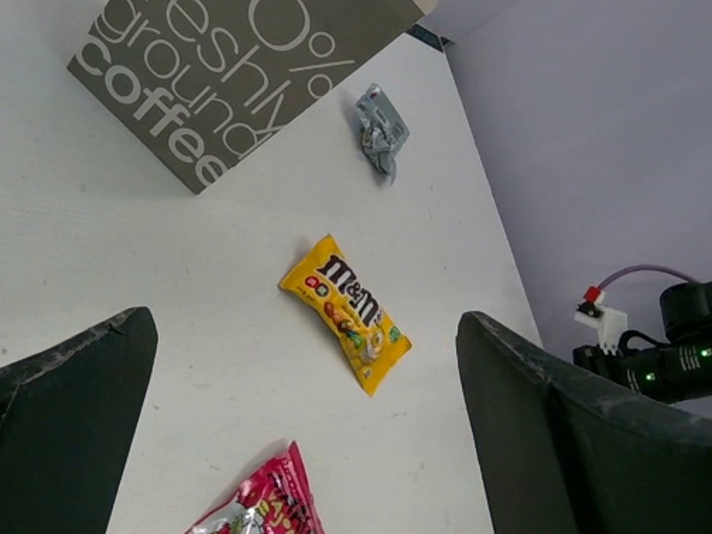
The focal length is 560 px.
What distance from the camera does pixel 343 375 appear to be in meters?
0.474

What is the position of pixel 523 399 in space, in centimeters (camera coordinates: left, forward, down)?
(-3.0, 10.1, 2.4)

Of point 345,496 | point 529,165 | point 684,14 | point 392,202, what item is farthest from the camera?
point 529,165

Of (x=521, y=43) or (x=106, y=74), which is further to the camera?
(x=521, y=43)

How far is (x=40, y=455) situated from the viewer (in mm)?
89

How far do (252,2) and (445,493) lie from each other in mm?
442

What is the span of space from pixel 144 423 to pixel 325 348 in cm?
17.3

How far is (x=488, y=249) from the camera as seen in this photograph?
75.5cm

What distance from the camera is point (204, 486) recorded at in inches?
13.71

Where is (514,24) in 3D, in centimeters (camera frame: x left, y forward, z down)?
(-24.5, 86.2, -37.4)

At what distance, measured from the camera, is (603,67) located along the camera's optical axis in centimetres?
78.1

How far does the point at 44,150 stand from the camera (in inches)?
13.44

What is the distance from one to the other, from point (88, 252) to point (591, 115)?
0.702 meters

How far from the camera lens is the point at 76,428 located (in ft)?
0.333

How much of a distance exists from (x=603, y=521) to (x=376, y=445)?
16.52 inches

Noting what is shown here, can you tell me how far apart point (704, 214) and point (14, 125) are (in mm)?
748

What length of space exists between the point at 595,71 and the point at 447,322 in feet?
1.452

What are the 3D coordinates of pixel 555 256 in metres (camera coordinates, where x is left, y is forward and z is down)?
(-0.288, 0.819, -0.015)

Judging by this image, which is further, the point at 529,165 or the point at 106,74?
the point at 529,165

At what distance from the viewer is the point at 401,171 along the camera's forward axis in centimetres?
65.7

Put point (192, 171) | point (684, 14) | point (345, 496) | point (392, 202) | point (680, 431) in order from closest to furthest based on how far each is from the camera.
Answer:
point (680, 431) < point (192, 171) < point (345, 496) < point (392, 202) < point (684, 14)

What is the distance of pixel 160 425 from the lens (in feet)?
1.116

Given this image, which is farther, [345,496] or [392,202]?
[392,202]
